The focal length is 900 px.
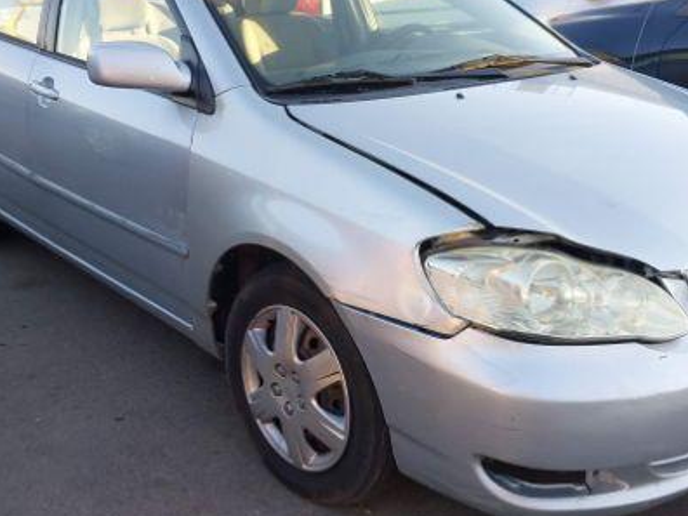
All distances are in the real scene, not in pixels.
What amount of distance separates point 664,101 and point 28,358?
8.31ft

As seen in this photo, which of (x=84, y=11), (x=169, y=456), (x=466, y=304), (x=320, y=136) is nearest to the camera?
(x=466, y=304)

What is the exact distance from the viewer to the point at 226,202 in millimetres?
2571

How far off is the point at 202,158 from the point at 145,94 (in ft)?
1.42

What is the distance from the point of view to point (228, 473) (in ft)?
9.16

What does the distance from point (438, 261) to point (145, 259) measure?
1.34 meters

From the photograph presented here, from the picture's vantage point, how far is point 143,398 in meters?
3.24

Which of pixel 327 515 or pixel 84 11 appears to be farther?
pixel 84 11

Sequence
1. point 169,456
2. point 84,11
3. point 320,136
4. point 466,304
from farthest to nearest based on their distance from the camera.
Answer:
point 84,11 > point 169,456 > point 320,136 > point 466,304

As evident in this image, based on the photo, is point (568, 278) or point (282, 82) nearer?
point (568, 278)

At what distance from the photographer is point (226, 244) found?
2.60 m

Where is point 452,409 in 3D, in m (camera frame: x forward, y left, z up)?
(2.03, -0.24, -0.34)

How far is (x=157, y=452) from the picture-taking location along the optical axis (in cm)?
291

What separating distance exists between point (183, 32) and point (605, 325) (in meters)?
1.64

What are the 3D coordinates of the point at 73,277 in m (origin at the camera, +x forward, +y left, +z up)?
(4.32, 1.28, -0.09)

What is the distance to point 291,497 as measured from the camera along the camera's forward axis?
2659 millimetres

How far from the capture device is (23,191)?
3837 mm

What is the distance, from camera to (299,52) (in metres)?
2.90

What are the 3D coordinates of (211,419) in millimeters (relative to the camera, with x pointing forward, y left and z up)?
(3094, 447, -543)

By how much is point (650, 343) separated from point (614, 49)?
107 inches

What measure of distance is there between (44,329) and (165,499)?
1391 millimetres

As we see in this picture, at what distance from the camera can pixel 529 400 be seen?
1.94 m

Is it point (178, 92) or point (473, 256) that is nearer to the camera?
point (473, 256)
